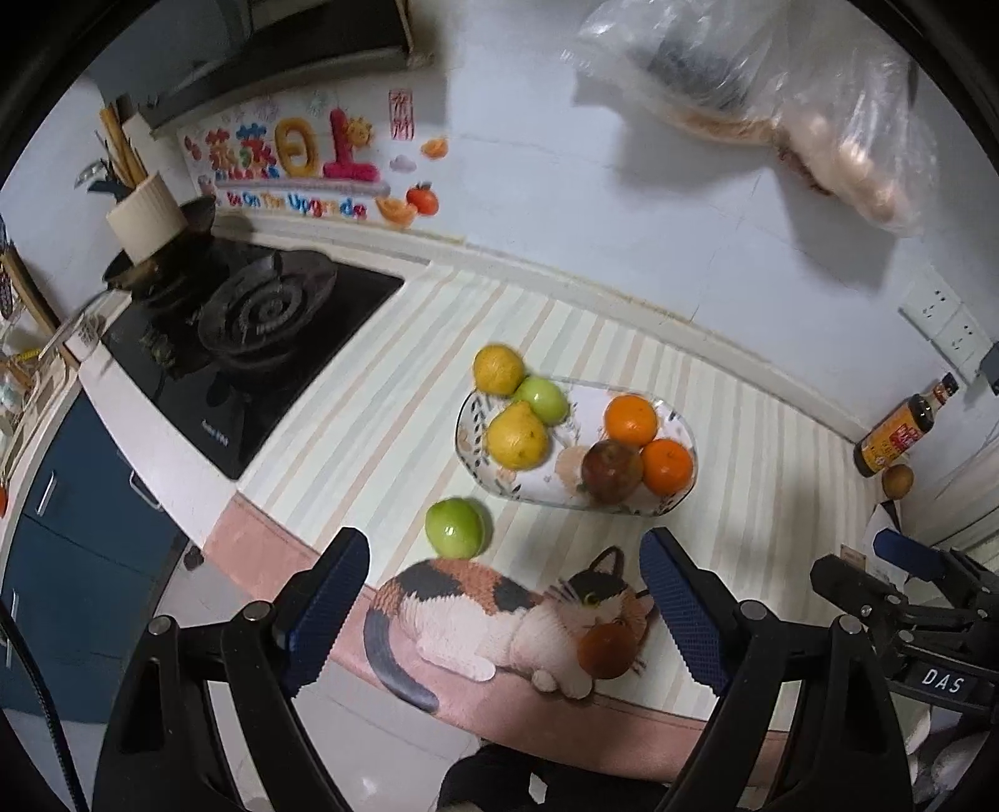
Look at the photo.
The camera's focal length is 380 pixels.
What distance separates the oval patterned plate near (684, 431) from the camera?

~41.8 cm

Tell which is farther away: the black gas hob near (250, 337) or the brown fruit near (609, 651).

the black gas hob

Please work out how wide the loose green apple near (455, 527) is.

~5.3 cm

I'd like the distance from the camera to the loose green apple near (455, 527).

~32.6 cm

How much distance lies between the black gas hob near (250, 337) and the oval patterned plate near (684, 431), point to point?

~60.0 cm

